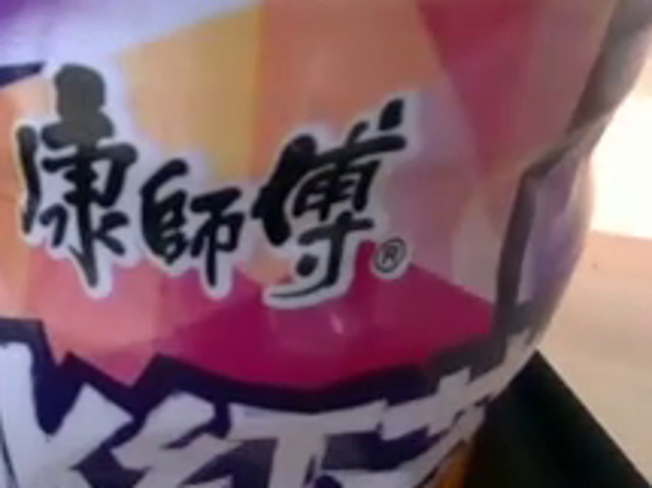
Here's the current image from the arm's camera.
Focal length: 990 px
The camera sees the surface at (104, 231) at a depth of 67 mm.
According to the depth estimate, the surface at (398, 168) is 68 mm from the camera.
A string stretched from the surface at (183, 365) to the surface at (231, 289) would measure 7 mm.
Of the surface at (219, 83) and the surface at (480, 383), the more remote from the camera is the surface at (480, 383).
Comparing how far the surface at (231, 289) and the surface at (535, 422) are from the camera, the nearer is the surface at (231, 289).
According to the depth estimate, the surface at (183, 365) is 72 mm from the camera.
